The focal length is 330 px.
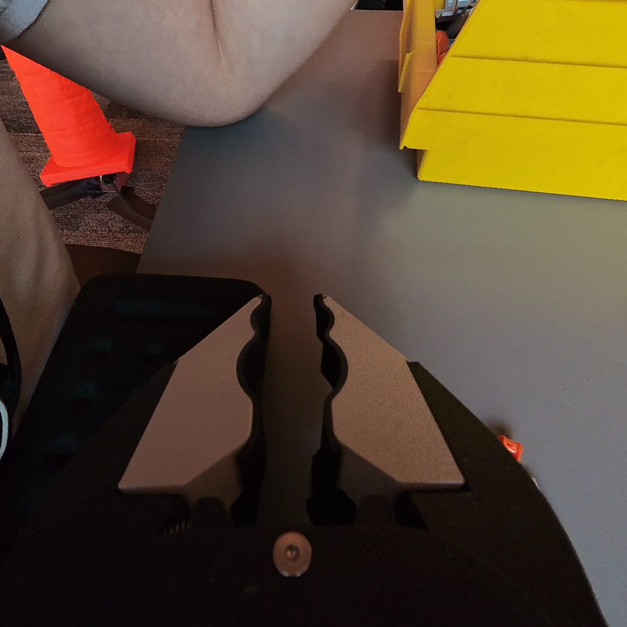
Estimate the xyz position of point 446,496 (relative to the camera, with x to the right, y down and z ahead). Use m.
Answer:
(0.025, 0.035, 0.062)

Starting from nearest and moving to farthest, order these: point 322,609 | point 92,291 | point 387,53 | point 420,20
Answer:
point 322,609 → point 92,291 → point 420,20 → point 387,53

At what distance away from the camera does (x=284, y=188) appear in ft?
0.738

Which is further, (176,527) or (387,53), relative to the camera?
(387,53)

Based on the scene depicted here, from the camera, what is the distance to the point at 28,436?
0.125m

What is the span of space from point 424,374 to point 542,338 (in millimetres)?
124

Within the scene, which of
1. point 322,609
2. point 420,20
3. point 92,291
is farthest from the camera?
point 420,20

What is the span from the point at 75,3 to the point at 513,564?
10.64 inches

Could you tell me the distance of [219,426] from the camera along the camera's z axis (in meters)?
0.074

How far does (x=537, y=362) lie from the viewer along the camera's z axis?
0.171 metres

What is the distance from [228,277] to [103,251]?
18.7cm

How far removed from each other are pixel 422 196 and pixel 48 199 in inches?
52.38

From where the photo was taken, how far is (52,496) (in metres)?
0.058

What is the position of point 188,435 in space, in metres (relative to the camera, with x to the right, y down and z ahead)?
(-0.028, 0.028, 0.071)

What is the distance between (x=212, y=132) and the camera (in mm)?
251

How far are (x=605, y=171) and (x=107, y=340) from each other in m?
0.293

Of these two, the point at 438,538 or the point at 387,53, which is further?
the point at 387,53

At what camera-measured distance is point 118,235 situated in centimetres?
108.0

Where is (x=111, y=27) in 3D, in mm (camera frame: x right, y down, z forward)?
(-108, -152, 176)

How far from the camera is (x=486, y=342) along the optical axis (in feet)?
0.576

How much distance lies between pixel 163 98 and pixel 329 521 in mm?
258

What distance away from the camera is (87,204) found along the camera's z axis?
1.139 meters
